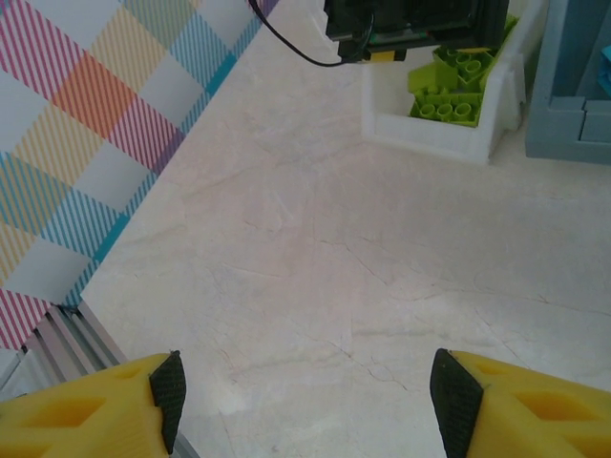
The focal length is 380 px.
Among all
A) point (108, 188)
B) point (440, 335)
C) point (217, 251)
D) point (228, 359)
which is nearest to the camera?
point (440, 335)

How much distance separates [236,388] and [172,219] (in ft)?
0.862

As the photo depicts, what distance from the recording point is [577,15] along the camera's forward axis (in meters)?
0.236

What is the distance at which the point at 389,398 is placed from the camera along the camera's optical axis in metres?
0.277

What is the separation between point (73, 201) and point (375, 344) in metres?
0.504

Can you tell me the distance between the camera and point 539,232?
0.274 metres

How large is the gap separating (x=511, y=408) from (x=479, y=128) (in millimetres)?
258

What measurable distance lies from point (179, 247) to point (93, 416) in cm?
43.8

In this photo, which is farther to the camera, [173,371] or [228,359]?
[228,359]

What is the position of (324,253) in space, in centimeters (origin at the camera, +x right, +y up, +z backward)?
(2.2, -2.2, -36.4)

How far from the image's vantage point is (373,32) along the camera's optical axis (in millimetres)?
244

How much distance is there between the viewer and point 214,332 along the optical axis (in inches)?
15.43

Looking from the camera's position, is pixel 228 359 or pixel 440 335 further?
pixel 228 359

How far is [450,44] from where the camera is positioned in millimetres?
233

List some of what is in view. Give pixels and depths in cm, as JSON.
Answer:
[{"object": "bench", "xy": [315, 258], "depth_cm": 36.7}]

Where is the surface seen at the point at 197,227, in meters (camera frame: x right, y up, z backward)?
(-0.134, 0.004, -0.483)

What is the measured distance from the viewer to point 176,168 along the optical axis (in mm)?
573

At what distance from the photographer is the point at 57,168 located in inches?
21.18
